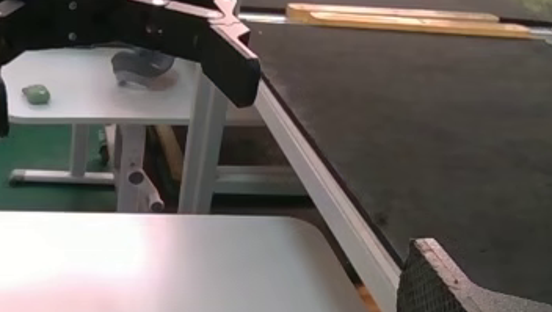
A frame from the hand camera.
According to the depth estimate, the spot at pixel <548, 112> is 1.000 metres from the camera.
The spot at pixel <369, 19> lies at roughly 1.298 metres from the camera.
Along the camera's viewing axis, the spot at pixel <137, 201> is 1.618 metres out.
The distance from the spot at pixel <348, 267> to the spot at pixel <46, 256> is 0.407 metres.
